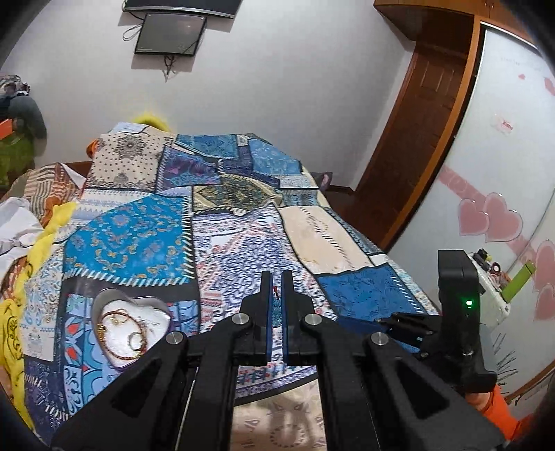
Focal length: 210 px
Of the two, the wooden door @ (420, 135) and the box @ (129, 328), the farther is the wooden door.
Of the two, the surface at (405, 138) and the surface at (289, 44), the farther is the surface at (405, 138).
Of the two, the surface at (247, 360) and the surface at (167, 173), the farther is the surface at (167, 173).
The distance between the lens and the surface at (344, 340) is 0.07 meters.
